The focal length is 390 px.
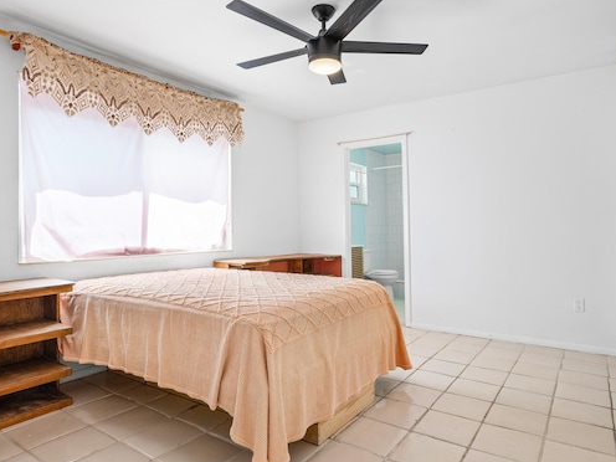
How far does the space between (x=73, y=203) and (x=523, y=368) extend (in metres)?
3.68

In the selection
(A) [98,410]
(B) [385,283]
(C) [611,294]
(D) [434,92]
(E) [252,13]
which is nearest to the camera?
(E) [252,13]

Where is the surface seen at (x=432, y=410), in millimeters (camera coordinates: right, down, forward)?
(759, 1084, 2323)

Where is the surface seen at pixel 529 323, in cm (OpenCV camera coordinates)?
(210, 87, 357)

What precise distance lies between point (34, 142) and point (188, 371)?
2.03 metres

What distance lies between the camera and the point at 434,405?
239 centimetres

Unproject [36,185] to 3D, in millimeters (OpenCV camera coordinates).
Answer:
(-1901, -322, 2800)

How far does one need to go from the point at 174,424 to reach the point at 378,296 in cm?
143

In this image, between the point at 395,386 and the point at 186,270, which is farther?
the point at 186,270

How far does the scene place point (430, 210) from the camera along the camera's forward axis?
4.13 m

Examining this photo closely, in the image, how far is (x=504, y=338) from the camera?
3692mm

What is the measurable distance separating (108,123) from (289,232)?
8.15 feet

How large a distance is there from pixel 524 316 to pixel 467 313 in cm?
53

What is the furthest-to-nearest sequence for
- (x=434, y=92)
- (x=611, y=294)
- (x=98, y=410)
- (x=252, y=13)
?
(x=434, y=92) > (x=611, y=294) > (x=98, y=410) > (x=252, y=13)

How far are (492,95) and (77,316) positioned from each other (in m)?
4.00

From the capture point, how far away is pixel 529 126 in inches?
139

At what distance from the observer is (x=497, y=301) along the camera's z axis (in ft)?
12.2

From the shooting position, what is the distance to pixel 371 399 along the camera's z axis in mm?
2459

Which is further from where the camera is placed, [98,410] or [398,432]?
[98,410]

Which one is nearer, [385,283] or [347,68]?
[347,68]

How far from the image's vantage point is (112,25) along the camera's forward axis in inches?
105

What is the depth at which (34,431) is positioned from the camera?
7.29 feet

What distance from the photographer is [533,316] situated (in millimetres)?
3552
